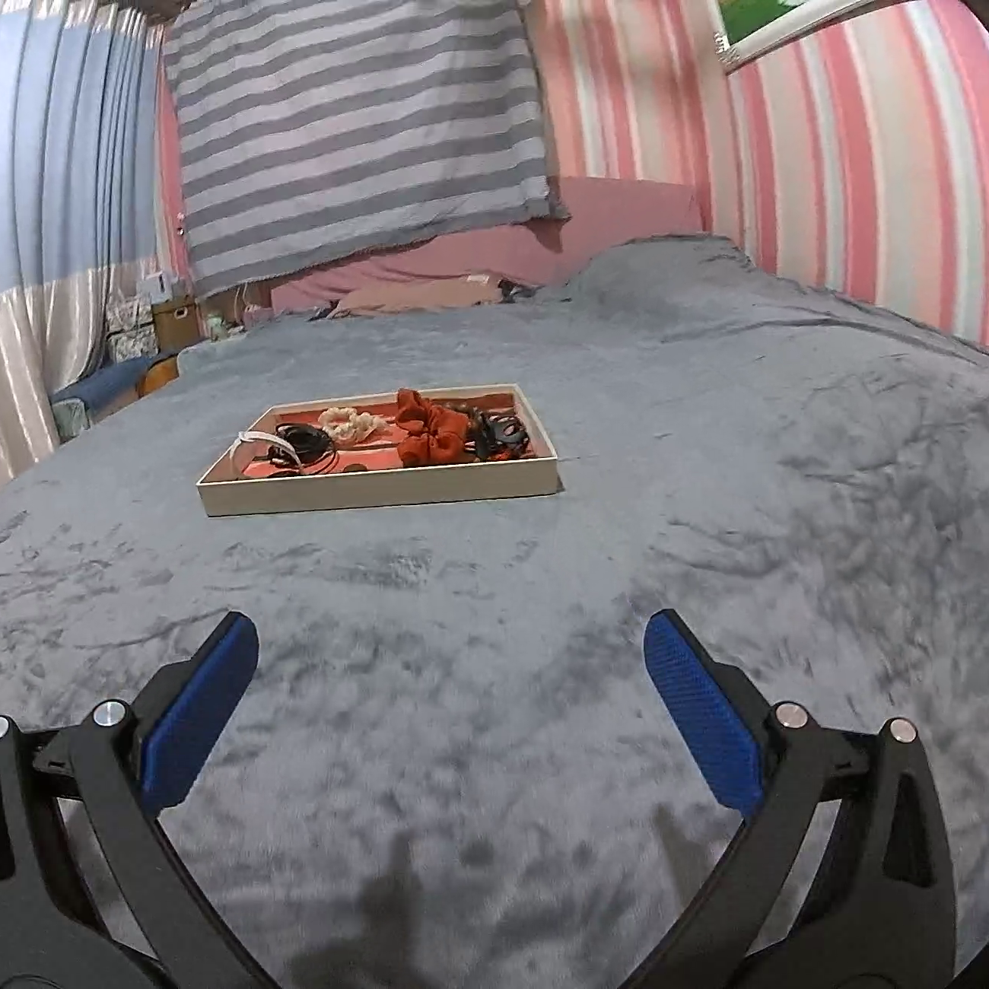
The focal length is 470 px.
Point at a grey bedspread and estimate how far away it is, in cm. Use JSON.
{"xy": [448, 784], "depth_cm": 17.9}
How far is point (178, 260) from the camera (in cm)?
199.9
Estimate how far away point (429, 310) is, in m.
1.570
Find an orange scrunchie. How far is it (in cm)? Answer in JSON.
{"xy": [436, 430], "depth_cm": 46.2}
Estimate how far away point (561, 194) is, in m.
1.694
